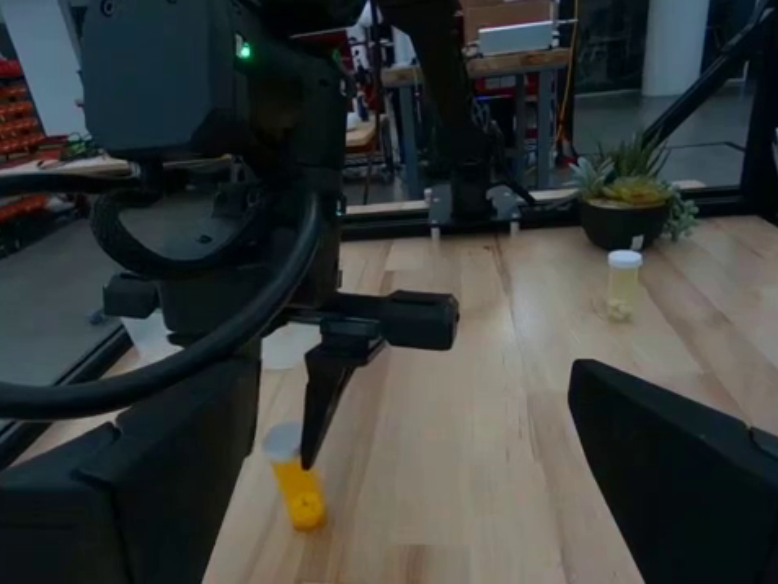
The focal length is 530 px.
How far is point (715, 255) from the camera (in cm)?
58.0
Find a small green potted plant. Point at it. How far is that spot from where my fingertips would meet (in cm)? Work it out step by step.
Where the fingertips would meet: at (425, 388), depth ≈ 11.0 cm
Small green potted plant: at (635, 207), depth ≈ 58.3 cm
Ahead = object depth − fingertip depth = 58.3 − 11.0 = 47.3 cm
Right of the fingertips ≈ 27.7 cm
Down from the fingertips ≈ -11.7 cm
Distance = √(ahead² + right² + down²) = √(47.3² + 27.7² + (-11.7)²) = 56.0 cm
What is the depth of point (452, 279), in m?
0.603
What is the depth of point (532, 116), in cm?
227.7
